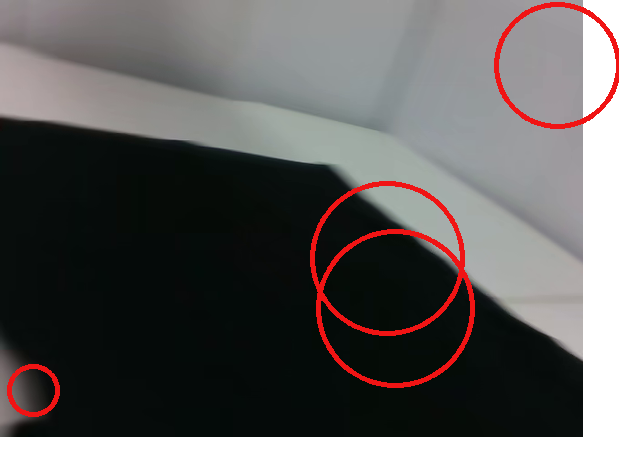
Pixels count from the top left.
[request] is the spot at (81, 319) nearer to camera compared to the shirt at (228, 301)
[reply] Yes
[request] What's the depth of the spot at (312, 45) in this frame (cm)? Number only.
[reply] 103.3
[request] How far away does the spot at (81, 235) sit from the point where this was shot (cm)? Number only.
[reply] 42.4
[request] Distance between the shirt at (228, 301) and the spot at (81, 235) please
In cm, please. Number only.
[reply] 12.2
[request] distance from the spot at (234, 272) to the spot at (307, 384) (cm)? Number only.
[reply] 12.4
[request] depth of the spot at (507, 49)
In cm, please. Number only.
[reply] 108.3
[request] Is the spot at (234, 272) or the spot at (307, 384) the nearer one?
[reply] spot at (307, 384)
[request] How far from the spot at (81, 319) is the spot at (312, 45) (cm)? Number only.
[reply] 80.9
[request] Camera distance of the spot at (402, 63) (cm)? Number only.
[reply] 115.8
